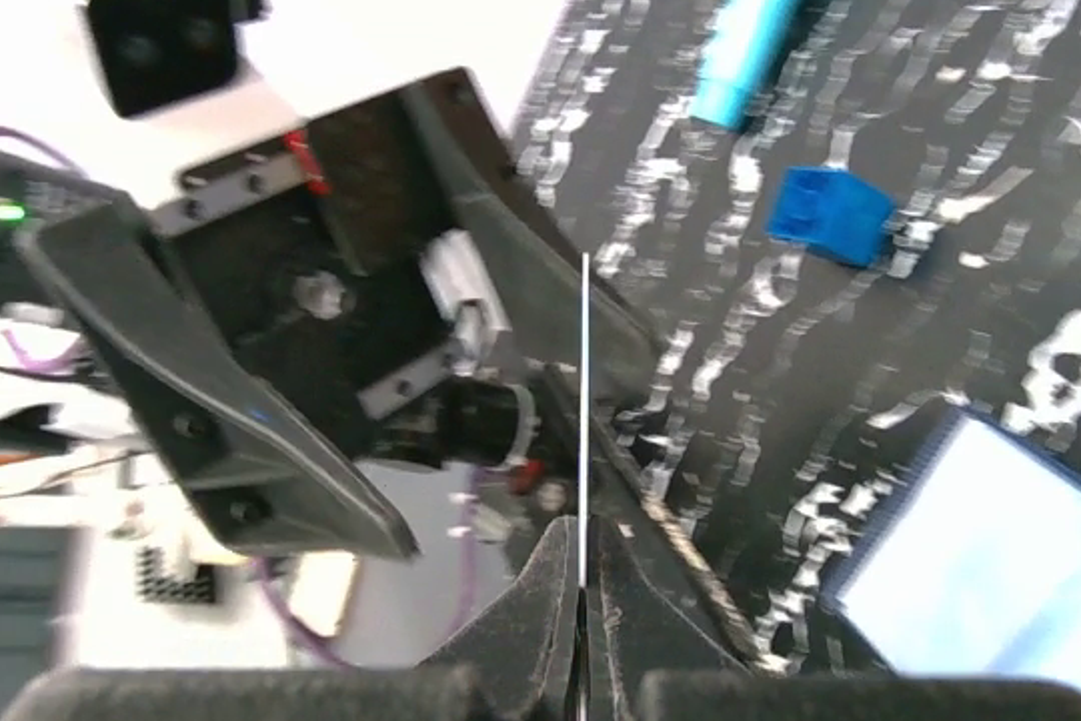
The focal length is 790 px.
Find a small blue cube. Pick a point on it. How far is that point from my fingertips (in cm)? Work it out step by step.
Where the fingertips would meet: at (585, 535), depth ≈ 14.9 cm
Small blue cube: at (829, 211), depth ≈ 33.4 cm
Forward = object depth − fingertip depth = 33.4 − 14.9 = 18.5 cm
Right of the fingertips ≈ 10.2 cm
Down from the fingertips ≈ -11.3 cm
Straight-line distance = √(forward² + right² + down²) = √(18.5² + 10.2² + (-11.3)²) = 24.0 cm
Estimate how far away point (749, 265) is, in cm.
43.0
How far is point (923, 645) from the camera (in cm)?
30.2
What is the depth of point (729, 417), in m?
0.42
